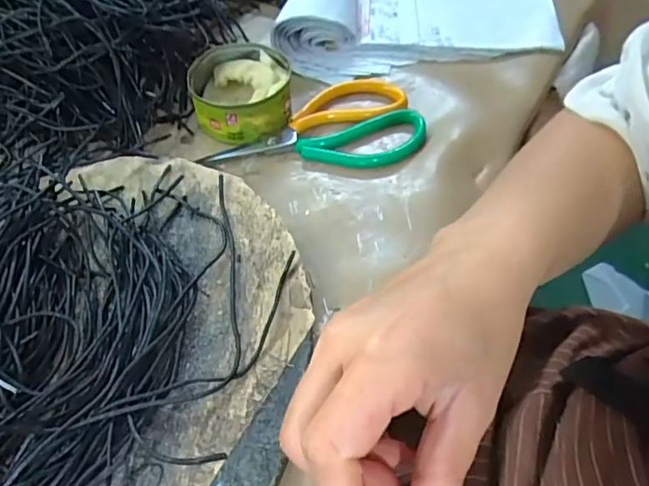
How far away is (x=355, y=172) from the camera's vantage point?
1.373 feet

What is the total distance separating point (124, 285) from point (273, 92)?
0.18 m

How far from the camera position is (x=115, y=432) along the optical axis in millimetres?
277

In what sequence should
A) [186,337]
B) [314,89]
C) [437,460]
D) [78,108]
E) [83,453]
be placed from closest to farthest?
1. [437,460]
2. [83,453]
3. [186,337]
4. [78,108]
5. [314,89]

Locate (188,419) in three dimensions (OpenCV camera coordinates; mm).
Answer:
(-74, 96, 289)

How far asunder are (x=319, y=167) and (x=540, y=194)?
185mm

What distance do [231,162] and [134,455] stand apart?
0.752ft

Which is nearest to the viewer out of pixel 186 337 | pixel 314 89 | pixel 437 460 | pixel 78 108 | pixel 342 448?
pixel 342 448

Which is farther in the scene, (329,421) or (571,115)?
(571,115)

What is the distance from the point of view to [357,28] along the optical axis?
0.49m

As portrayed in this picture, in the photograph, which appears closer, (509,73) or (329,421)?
(329,421)

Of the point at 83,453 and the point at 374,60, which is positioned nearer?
the point at 83,453

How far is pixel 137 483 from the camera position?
0.880 feet

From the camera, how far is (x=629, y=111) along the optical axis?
0.32 m

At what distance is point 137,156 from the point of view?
402 millimetres

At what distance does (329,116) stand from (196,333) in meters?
0.22

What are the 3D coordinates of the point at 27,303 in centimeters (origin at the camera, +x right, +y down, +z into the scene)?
(-17.3, 3.5, 30.6)

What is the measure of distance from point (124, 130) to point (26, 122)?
7.5 centimetres

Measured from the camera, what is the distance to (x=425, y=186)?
403 mm

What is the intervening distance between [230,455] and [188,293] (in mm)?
100

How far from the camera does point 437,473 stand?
196mm

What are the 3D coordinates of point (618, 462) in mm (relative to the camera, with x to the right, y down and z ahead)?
(164, 123, 314)

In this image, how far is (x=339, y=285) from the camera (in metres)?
0.36
